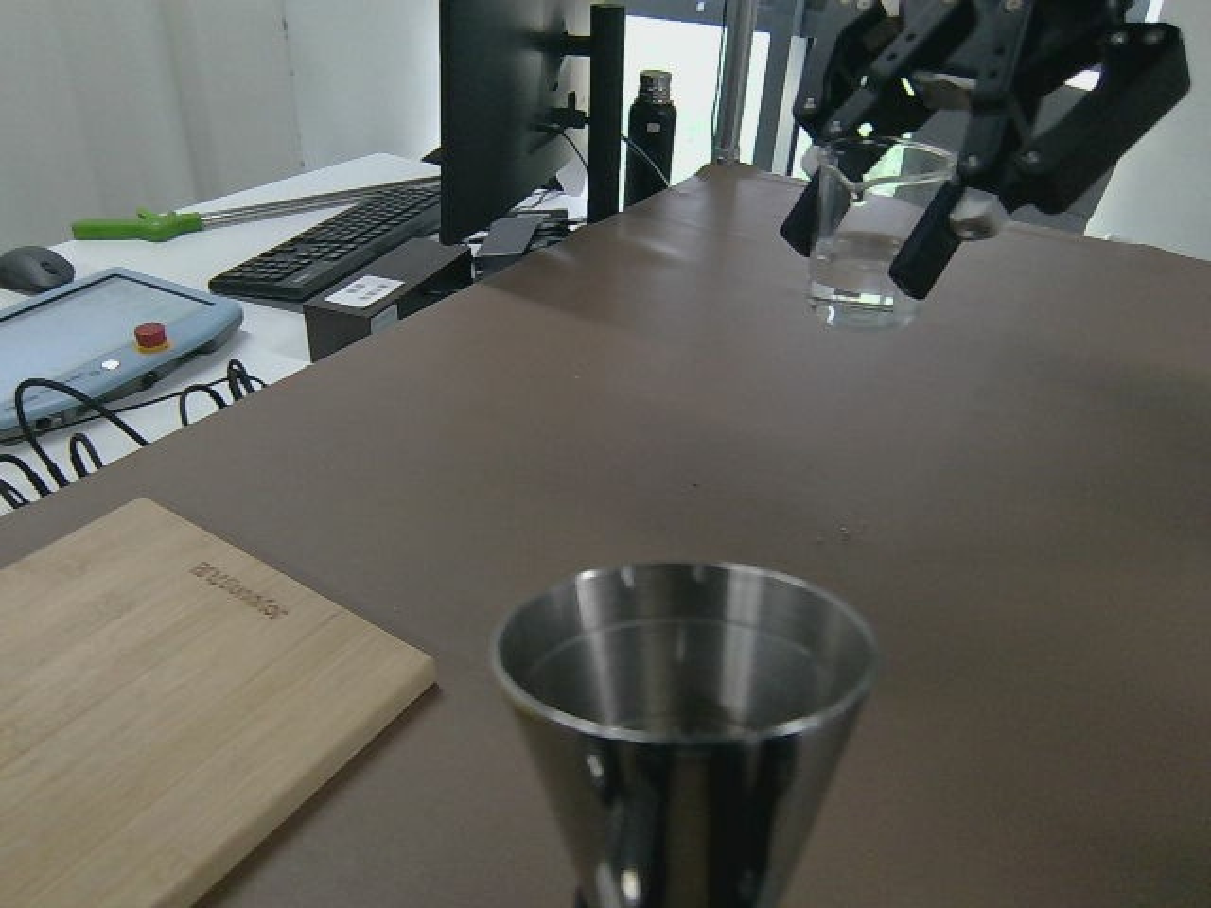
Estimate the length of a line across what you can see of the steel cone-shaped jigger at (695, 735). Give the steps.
Physical span ≈ 4.9 cm
Edges: (525, 735), (846, 735)
Apparent span = 846 − 525 = 321 px
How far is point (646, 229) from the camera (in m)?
1.044
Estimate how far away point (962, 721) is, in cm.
44.4
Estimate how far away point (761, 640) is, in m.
0.172
